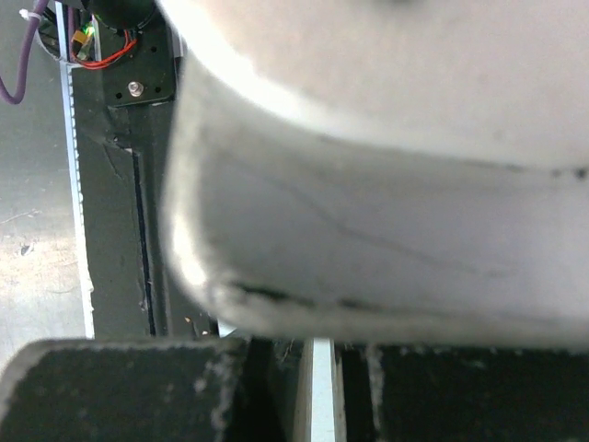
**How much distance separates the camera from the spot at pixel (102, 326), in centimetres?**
40.1 centimetres.

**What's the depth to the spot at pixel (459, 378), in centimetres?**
3.1 centimetres.

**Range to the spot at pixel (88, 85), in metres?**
0.410 metres.

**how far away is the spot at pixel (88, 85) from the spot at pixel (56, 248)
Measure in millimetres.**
166 millimetres.

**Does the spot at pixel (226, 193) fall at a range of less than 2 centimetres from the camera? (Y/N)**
N.

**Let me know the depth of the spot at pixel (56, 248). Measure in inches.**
16.2 inches.

